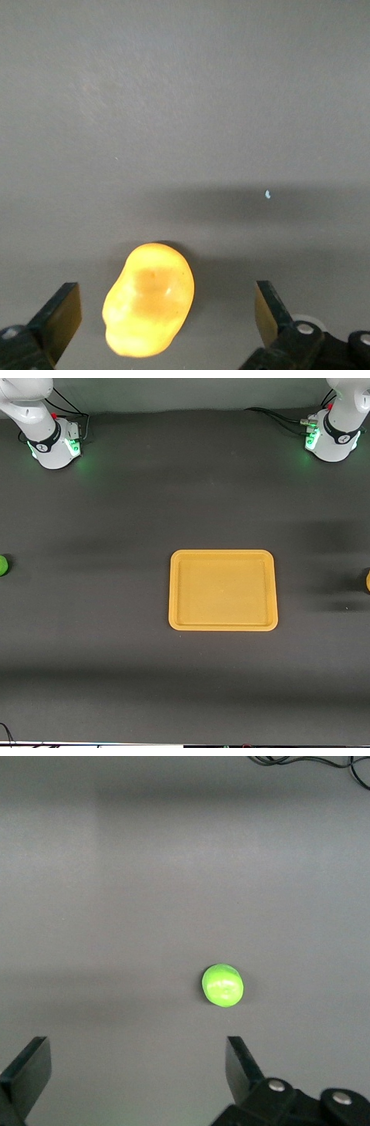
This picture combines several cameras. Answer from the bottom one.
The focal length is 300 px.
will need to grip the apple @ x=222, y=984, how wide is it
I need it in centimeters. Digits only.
7.4
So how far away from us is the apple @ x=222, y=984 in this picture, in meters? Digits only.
0.532
